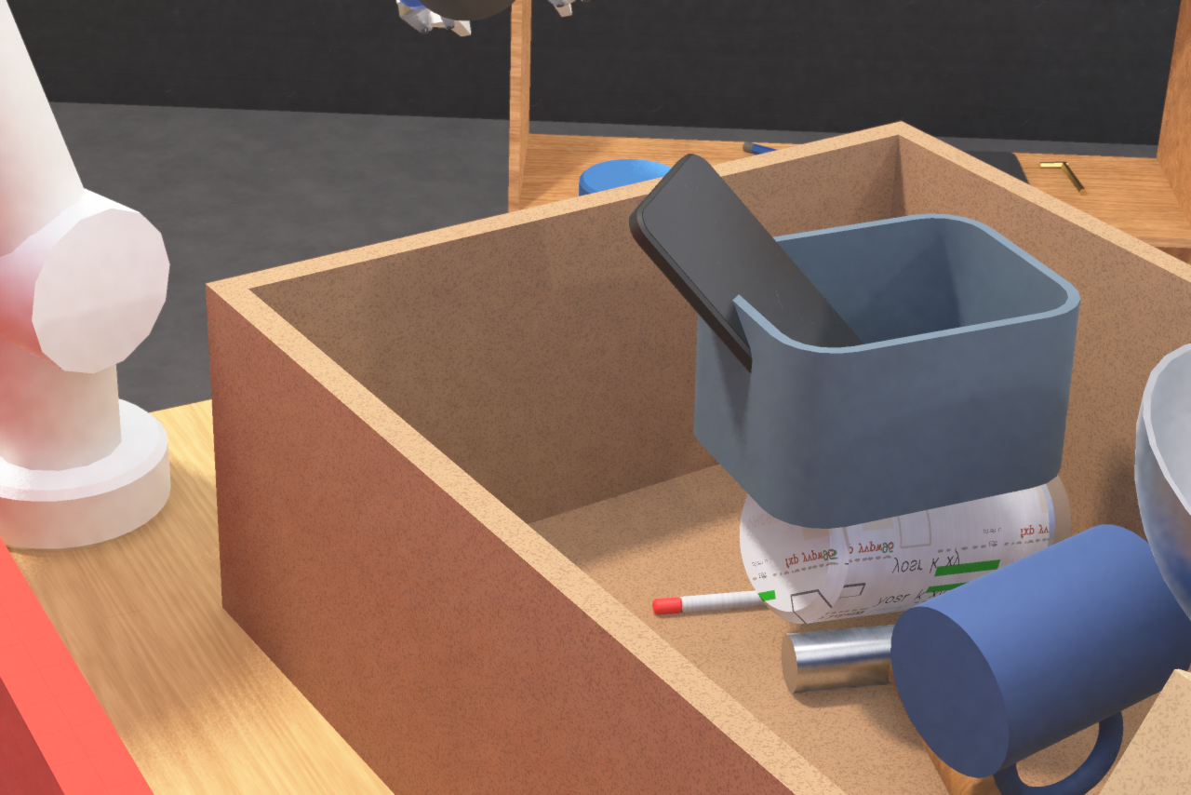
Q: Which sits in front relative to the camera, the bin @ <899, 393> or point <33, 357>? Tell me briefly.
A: The bin @ <899, 393>, by the look of it.
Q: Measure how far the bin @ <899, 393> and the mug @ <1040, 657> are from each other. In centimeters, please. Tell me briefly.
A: Best guess: 13.5 cm.
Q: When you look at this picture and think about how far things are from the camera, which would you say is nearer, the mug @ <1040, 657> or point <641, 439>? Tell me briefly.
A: It looks like the mug @ <1040, 657> is nearer.
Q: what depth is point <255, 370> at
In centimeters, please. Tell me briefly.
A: That's 100.0 cm.
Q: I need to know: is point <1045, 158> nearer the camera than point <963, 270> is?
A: no
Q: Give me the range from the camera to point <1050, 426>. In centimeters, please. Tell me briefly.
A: Estimated at 100.8 cm.
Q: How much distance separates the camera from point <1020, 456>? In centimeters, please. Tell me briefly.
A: Roughly 100.7 cm.
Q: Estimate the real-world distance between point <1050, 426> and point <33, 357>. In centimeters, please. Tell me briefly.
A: About 47.9 cm apart.
